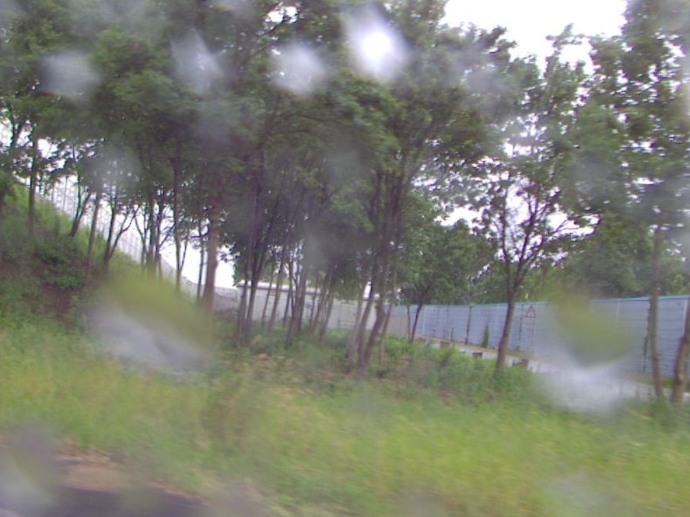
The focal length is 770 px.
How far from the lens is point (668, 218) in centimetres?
1233

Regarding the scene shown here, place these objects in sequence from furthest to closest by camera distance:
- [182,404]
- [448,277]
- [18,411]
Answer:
[448,277], [182,404], [18,411]

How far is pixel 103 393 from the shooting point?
7.83 meters

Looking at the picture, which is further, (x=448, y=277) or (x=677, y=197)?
(x=448, y=277)

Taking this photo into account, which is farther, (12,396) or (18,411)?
(12,396)

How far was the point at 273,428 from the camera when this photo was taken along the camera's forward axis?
272 inches

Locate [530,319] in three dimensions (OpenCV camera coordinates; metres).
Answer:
(14.96, 4.84, 63.93)

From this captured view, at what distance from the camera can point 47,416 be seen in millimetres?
6912

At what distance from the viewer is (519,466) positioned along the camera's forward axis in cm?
624

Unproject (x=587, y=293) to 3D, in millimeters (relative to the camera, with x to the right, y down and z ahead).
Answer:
(15983, 2344, 52744)

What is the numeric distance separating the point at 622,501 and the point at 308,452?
267 centimetres

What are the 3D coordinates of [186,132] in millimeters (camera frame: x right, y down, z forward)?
(-2092, -1586, 10077)

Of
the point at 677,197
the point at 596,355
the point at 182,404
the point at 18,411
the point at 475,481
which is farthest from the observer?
the point at 596,355

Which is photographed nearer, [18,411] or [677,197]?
[18,411]

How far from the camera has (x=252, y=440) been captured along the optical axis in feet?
22.6

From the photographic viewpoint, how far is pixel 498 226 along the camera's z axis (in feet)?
90.6

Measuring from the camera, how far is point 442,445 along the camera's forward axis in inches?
293

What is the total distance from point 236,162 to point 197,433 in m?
4.48

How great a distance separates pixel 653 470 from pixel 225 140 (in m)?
6.83

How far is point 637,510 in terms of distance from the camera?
604 centimetres

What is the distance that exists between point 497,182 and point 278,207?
37.5ft

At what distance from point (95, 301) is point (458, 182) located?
528 inches

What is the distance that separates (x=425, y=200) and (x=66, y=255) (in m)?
13.2
